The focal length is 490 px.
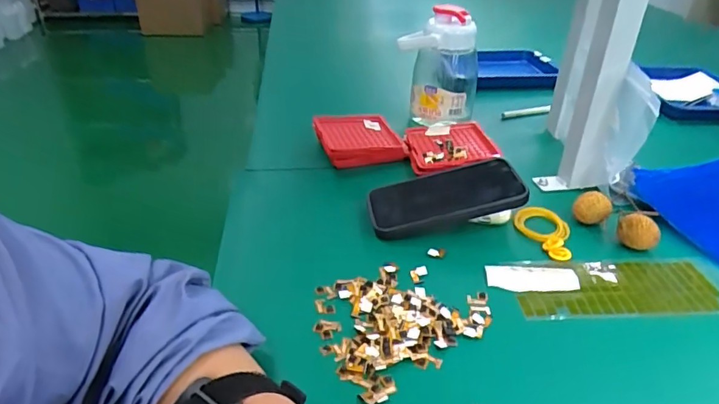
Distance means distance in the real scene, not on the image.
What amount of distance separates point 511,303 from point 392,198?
0.536 feet

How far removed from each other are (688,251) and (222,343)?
1.490ft

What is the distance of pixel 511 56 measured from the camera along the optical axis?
100.6 centimetres

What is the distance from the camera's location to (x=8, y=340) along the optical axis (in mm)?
219

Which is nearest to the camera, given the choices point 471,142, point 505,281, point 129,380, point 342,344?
point 129,380

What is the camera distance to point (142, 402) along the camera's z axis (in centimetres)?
26.4

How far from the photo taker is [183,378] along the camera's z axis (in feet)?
0.889

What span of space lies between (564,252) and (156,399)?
1.236 feet

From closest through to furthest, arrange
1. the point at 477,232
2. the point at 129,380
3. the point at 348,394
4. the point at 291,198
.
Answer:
1. the point at 129,380
2. the point at 348,394
3. the point at 477,232
4. the point at 291,198

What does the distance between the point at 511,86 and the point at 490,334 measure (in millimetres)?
595

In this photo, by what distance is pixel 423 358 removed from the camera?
0.367 m

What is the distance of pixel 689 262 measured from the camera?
1.538 feet

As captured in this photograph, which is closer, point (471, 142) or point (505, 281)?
point (505, 281)

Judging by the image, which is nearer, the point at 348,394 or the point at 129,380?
the point at 129,380

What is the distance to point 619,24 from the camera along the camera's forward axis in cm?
47.3

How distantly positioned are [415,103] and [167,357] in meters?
0.543

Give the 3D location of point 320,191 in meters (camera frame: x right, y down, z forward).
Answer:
(-0.045, -0.012, 0.566)

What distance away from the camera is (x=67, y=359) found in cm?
26.0

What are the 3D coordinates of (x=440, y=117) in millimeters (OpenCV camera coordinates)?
(115, -120, 694)

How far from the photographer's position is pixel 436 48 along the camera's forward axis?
26.29 inches

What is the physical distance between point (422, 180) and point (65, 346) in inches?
14.47

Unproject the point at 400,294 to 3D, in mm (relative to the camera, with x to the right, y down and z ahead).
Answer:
(35, 79, 420)

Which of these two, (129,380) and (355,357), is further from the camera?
(355,357)
